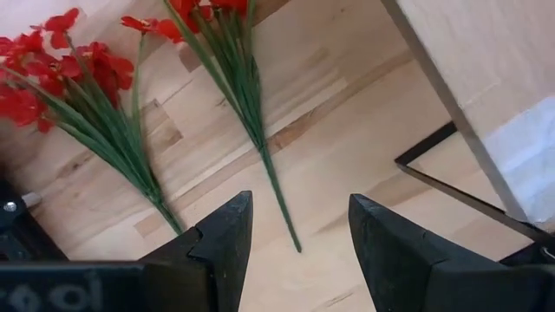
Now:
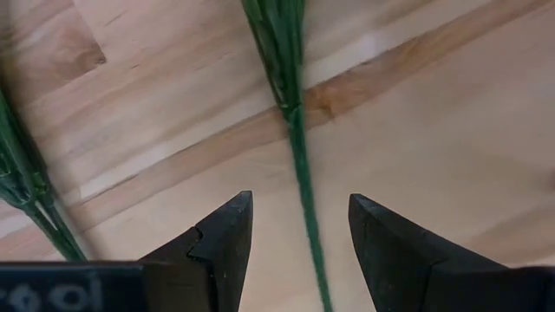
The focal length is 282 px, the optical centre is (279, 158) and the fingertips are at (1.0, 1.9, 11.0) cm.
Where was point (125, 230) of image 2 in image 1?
[195, 210]
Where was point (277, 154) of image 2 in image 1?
[259, 168]
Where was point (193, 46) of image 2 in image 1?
[218, 127]
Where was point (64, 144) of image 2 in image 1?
[167, 174]
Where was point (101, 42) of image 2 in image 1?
[181, 130]
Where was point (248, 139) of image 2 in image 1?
[246, 162]
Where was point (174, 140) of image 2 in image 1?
[214, 167]
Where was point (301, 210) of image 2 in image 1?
[274, 192]
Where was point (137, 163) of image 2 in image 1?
[198, 179]
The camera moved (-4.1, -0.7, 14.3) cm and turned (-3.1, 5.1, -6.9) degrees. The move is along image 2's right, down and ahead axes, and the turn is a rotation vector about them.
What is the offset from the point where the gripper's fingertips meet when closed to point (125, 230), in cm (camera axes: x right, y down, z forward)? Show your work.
Same point in image 1: (195, 210)
Lens distortion: small
Corrected for the turn = (195, 210) rotated by (3.1, -5.1, 6.9) degrees = (163, 184)
Parallax in y = 184 − 230 = -46 px
Pixels from centre = 184 − 158 = 26 px
Depth = (focal length × move down − pixels from centre × move ahead) / parallax = (282 × (-0.7) − 26 × 14.3) / (-46) = (-197.4 − 371.8) / (-46) = -569.2 / (-46) = 12.4 cm
Right of the camera = (x − centre x) × depth / focal length = (125 − 279) × 12.4 / 282 = -6.8 cm
Down from the camera = (y − centre y) × depth / focal length = (230 − 158) × 12.4 / 282 = 3.2 cm
From the fingertips = (right, down, depth) − fingertips = (-6.8, 3.2, 12.4) − (1.0, 1.9, 11.0) = (-7.8, 1.3, 1.4) cm
Is that point where the fingertips would close? no
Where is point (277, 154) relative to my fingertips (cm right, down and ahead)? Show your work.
Same point in image 1: (259, 168)
Lens distortion: small
Corrected for the turn = (259, 168) rotated by (3.1, -5.1, 6.9) degrees = (233, 149)
Parallax in x = 233 − 277 = -44 px
Pixels from centre = 233 − 279 = -46 px
Depth = (focal length × move right − pixels from centre × move ahead) / parallax = (282 × (-4.1) − (-46) × 14.3) / (-44) = (-1156.2 − (-657.8)) / (-44) = -498.4 / (-44) = 11.3 cm
Right of the camera = (x − centre x) × depth / focal length = (277 − 279) × 11.3 / 282 = -0.1 cm
Down from the camera = (y − centre y) × depth / focal length = (154 − 158) × 11.3 / 282 = -0.2 cm
From the fingertips = (right, down, depth) − fingertips = (-0.1, -0.2, 11.3) − (1.0, 1.9, 11.0) = (-1.1, -2.1, 0.3) cm
Is that point where the fingertips would close? maybe
